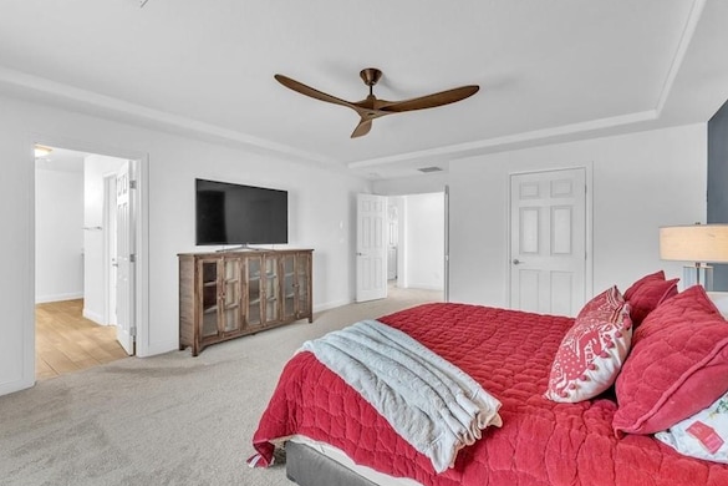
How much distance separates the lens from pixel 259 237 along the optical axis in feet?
15.0

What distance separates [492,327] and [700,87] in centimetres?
230

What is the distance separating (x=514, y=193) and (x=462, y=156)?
83cm

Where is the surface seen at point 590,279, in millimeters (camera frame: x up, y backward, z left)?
(-408, -3967, -2522)

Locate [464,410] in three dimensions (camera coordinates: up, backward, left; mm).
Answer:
(-561, -1198, -339)

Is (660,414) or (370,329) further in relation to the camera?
(370,329)

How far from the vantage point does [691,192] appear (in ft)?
11.4

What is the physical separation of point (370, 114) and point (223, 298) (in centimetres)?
255

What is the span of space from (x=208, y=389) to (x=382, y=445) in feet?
6.54

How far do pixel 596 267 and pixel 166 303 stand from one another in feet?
15.3

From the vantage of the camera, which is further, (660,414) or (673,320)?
(673,320)

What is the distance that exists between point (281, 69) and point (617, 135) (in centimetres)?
348

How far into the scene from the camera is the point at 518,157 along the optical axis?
174 inches

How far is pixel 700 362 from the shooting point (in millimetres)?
965

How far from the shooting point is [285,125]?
12.4 feet

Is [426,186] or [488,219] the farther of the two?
[426,186]

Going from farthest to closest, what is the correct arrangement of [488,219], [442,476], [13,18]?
[488,219]
[13,18]
[442,476]

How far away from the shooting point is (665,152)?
356 centimetres

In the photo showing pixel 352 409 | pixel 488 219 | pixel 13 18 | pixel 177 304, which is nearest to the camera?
pixel 352 409

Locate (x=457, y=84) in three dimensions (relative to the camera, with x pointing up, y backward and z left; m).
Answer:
(1.20, -2.74, -0.71)

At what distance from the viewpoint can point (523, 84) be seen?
2738 millimetres

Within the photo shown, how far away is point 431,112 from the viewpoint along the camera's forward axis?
3402mm

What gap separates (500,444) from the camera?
1.15 meters
